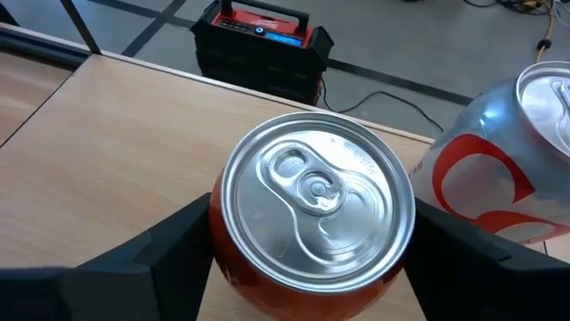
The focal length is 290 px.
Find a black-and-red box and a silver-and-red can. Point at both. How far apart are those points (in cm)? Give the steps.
Black-and-red box: pixel (259, 40), depth ~ 109.0 cm
Silver-and-red can: pixel (499, 169), depth ~ 10.9 cm
Offset across the image ~ 48.1 cm
Depth offset = 109.0 - 10.9 = 98.1 cm
Distance = sqrt(offset across the image**2 + depth offset**2) = sqrt(48.1**2 + 98.1**2) = 109.3 cm
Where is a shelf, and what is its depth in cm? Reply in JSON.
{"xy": [108, 144], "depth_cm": 22.6}
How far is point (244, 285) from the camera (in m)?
0.083
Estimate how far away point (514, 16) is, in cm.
197.3
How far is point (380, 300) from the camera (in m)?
0.188
